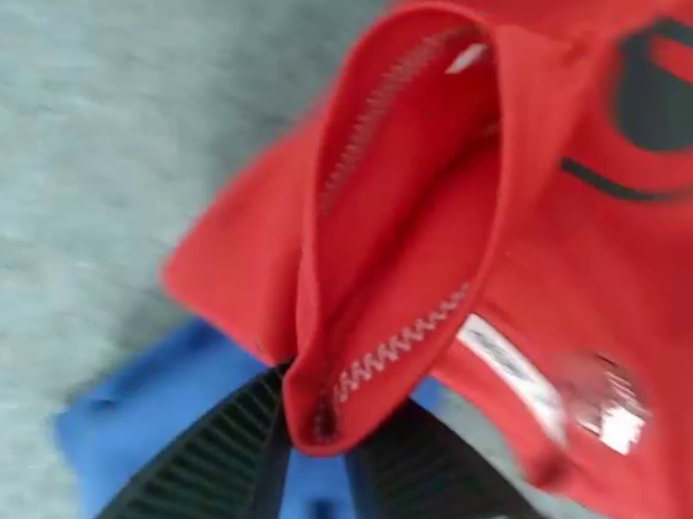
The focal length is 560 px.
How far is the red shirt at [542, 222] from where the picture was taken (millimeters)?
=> 165 millimeters
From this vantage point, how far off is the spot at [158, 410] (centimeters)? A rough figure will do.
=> 19 centimeters
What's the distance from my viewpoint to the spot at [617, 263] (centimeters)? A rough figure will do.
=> 16 centimeters
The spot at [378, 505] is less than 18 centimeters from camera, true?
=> yes
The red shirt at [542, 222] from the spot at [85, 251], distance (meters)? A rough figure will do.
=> 0.18 meters
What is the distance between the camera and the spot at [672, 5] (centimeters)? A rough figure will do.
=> 15 centimeters
